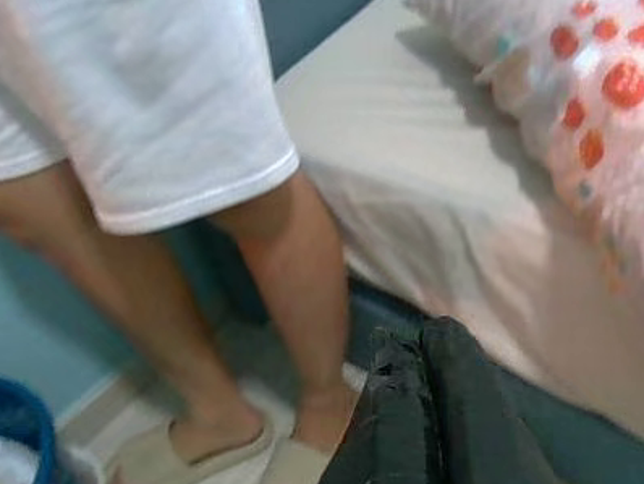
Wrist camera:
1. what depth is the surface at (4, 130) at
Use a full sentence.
The surface at (4, 130) lies at roughly 63.1 cm from the camera.
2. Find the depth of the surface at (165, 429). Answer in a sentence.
The distance from the camera to the surface at (165, 429) comes out to 98.3 cm.
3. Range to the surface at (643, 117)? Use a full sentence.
Relative to the camera, the surface at (643, 117) sits at a depth of 47.4 cm.
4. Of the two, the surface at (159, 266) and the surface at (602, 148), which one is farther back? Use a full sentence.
Between the surface at (159, 266) and the surface at (602, 148), the greater distance from the camera belongs to the surface at (159, 266).
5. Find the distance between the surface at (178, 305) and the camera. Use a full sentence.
Measured from the camera, the surface at (178, 305) is 83.9 cm away.
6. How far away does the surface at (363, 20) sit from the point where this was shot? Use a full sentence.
The distance from the camera to the surface at (363, 20) is 99.3 cm.
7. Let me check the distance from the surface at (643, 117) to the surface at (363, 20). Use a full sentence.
Taking depth into account, the surface at (643, 117) and the surface at (363, 20) are 59.5 cm apart.
